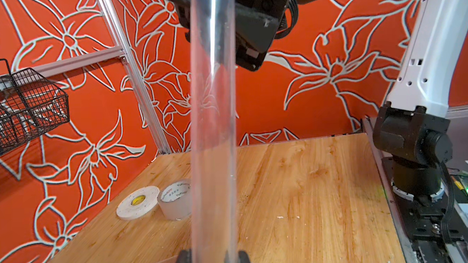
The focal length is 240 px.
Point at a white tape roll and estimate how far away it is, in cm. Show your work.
Location: (176, 198)
Edge pixels: (173, 183), (176, 219)
Apparent span = √((176 − 173)² + (219 − 183)²) = 36 px
Real span ≈ 8.6 cm
Depth = focal length × real span ÷ apparent span = 240 × 8.6 ÷ 36 = 57.3 cm
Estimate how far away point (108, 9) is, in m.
0.810
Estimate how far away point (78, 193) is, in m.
0.683
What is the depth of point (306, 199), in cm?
47.4
